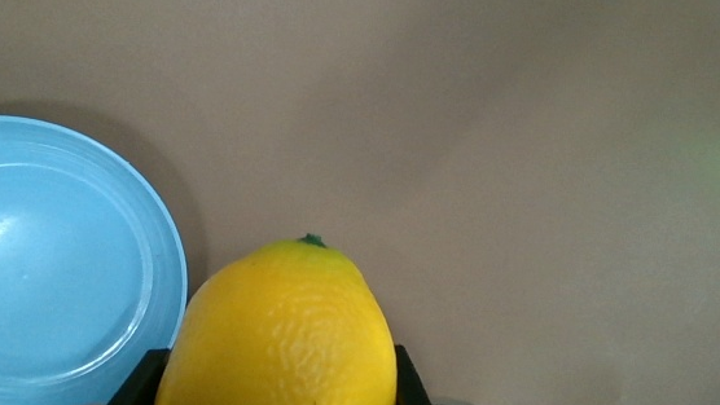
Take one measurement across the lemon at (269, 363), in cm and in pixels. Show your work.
Physical size ≈ 6.2 cm
Endpoints: (168, 363), (395, 363)
Size in the image = 395 - 168 = 227 px
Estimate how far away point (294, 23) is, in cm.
31.0
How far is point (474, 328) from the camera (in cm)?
37.5
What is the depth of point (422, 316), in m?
0.365
